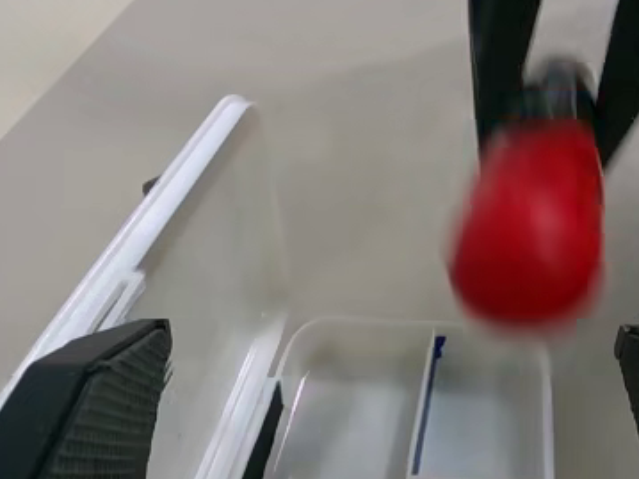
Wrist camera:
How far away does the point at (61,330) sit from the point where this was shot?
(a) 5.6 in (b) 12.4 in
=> a
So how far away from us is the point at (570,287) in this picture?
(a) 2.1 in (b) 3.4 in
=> b
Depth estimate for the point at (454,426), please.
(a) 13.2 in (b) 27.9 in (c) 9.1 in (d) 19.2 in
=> c
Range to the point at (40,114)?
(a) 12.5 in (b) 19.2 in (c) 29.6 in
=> b
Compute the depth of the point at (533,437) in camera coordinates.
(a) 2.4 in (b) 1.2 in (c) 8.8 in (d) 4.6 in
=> c
